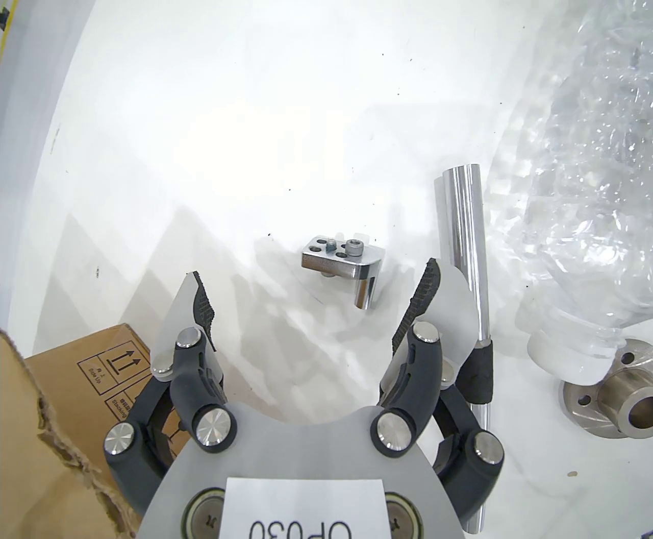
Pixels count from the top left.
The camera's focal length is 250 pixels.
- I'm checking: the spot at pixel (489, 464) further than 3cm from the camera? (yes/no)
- Yes
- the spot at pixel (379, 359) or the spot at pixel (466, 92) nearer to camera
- The spot at pixel (466, 92) is in front.
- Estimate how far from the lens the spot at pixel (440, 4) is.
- It's about 11.1cm away.
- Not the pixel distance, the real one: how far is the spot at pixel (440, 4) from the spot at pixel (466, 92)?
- Around 4.9cm, point to point.
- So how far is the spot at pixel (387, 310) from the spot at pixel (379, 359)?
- ~3.4cm
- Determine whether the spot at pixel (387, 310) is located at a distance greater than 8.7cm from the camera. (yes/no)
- Yes
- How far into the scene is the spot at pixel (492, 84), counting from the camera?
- 10.8cm, roughly.
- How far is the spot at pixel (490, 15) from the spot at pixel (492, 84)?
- ~3.3cm
